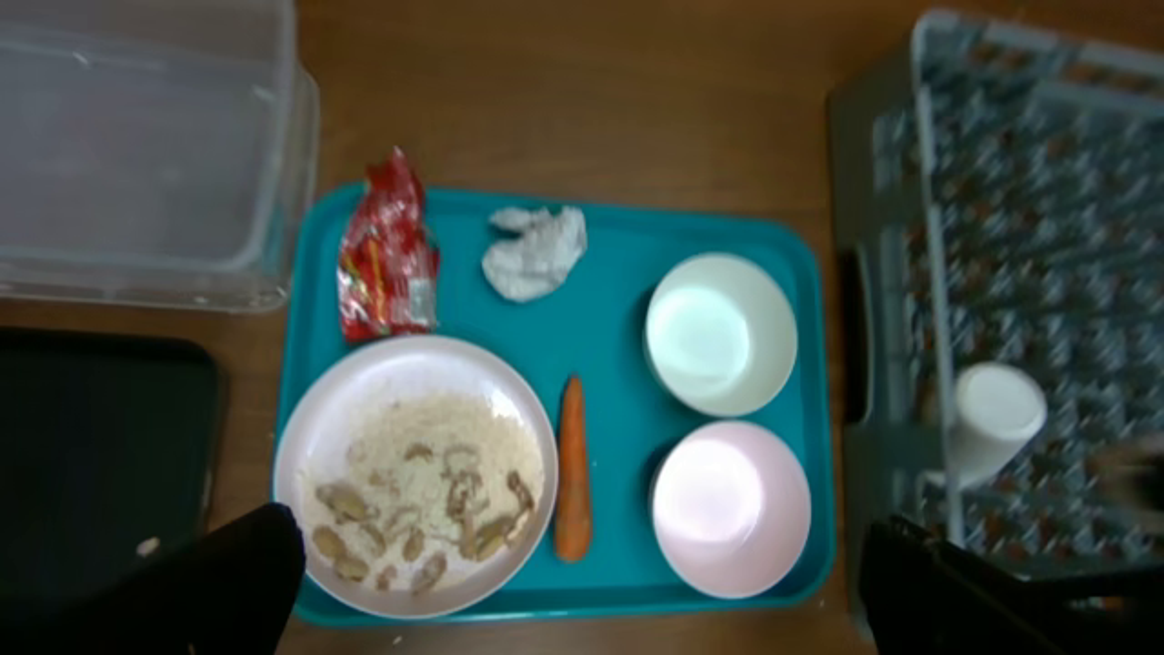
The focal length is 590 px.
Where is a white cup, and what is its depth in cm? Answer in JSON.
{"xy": [995, 417], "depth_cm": 39.6}
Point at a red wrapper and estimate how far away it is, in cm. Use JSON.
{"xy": [390, 250], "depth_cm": 41.4}
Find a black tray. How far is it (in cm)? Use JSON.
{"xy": [91, 453], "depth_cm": 37.3}
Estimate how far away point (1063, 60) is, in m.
0.503
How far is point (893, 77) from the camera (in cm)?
47.3
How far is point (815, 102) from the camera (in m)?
0.552
